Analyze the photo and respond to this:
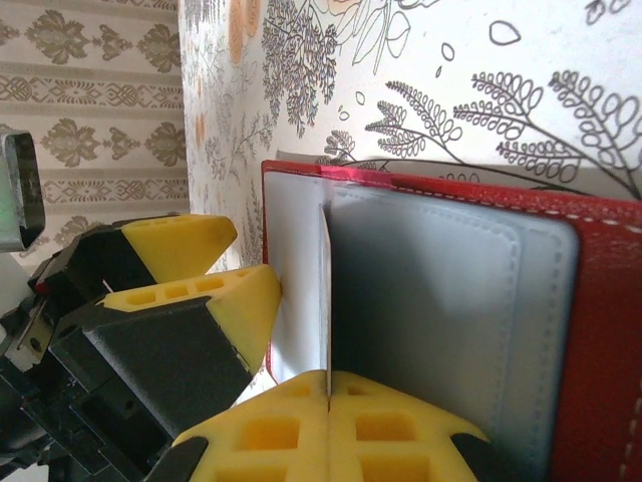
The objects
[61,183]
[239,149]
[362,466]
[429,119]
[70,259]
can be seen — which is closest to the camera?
[362,466]

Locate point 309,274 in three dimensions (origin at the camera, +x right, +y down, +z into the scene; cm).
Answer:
(-0.5, 1.2, 13.6)

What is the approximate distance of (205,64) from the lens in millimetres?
348

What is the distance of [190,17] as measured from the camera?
0.414 metres

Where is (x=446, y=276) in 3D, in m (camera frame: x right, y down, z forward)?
(0.023, 0.007, 0.074)

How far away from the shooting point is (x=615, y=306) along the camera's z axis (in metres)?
0.048

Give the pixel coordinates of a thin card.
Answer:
(325,290)

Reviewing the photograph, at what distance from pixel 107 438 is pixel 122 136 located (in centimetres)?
56.2

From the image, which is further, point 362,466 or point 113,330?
point 113,330

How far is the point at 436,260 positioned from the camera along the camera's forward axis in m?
0.076

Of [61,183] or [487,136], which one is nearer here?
[487,136]

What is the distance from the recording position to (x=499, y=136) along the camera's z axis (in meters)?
0.066

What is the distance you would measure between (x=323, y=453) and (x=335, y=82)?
0.101 m

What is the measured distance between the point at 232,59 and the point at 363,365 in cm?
21.4

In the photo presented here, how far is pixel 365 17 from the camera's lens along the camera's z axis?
0.331ft

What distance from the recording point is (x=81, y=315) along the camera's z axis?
0.123 m

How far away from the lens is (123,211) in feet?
1.994

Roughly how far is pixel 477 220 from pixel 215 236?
0.199 metres
